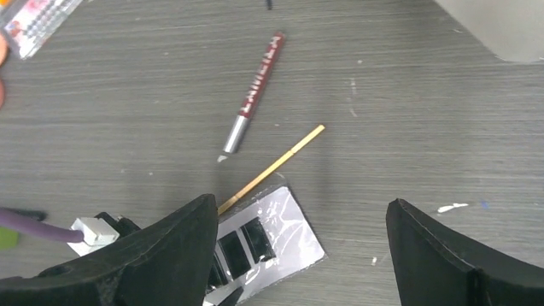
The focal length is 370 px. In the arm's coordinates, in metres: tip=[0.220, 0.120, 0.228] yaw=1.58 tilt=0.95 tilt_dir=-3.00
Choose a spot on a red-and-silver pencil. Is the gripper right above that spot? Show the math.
Red-and-silver pencil: pixel (271, 55)
Going straight down, the gripper lands at: (345, 194)
Offset right in the image ≈ -0.071 m
Offset up in the image ≈ 0.139 m
Image right, in the arm's axes = (cos(yaw), sin(yaw)) = (cos(1.58), sin(1.58)) = (-0.009, 1.000)
Image up, in the arm's axes = (-sin(yaw), cos(yaw)) = (-1.000, -0.009)
Move = offset right × image right + offset up × image up = -0.071 × (-0.009, 1.000) + 0.139 × (-1.000, -0.009) = (-0.138, -0.072) m
Target = tip + move = (0.220, 0.120) + (-0.138, -0.072) = (0.082, 0.048) m
Length of the move = √((-0.138)² + (-0.072)²) = 0.156 m
Lined up (within 0.02 m)? 0.156 ≥ 0.02, so no
